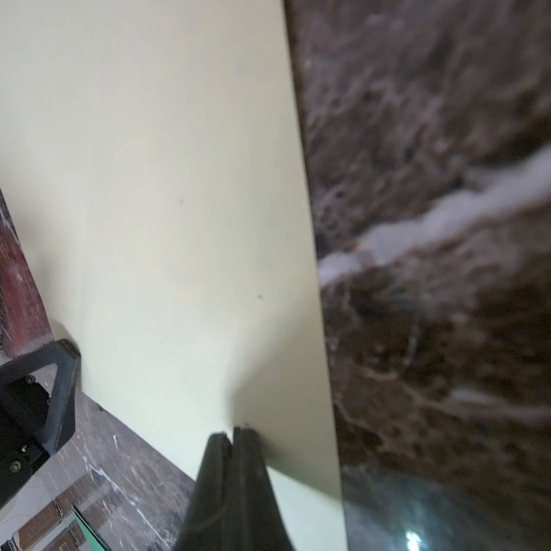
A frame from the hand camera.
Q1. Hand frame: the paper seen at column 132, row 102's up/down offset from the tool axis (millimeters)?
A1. up: 88

